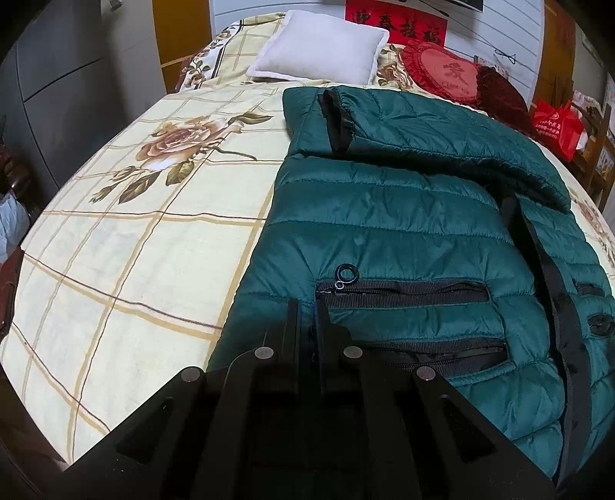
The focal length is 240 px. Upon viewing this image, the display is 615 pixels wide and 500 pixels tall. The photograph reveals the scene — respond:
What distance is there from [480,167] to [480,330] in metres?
0.17

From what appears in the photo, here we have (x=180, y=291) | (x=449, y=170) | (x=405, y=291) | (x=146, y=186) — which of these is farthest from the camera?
(x=146, y=186)

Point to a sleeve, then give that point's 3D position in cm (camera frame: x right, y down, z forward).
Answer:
[423,127], at (11.5, -12.1, 18.7)

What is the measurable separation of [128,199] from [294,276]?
0.800 ft

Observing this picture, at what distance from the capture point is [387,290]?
124 mm

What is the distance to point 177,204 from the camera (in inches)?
8.35

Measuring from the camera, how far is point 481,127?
0.20 m

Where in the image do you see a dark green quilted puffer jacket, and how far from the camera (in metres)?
(404,231), 0.151 metres

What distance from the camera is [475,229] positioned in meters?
0.15

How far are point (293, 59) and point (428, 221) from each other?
710 mm

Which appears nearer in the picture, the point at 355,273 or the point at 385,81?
the point at 355,273

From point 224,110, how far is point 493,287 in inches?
20.00

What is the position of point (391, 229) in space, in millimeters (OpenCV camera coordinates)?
(58, -15, 152)

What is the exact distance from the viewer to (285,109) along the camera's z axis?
0.952 feet

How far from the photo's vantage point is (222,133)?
32.0 cm

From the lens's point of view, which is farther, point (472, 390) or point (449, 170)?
point (449, 170)

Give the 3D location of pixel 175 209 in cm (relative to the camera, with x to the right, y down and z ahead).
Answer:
(-12.9, -4.2, 20.8)

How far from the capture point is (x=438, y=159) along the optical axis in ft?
0.58

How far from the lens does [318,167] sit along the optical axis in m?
0.19
